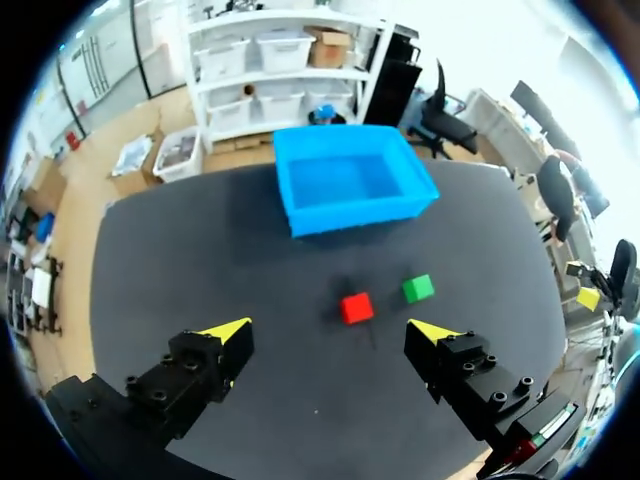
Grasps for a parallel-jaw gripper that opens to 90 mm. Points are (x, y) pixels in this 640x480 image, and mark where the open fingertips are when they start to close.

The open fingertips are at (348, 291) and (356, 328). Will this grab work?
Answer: Yes

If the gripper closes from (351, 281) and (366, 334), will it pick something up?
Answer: Yes

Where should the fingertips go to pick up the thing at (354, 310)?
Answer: [[334, 314], [372, 304]]

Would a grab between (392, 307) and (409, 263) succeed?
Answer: No

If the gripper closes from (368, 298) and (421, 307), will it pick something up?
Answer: No

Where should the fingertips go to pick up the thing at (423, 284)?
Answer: [[409, 272], [420, 308]]

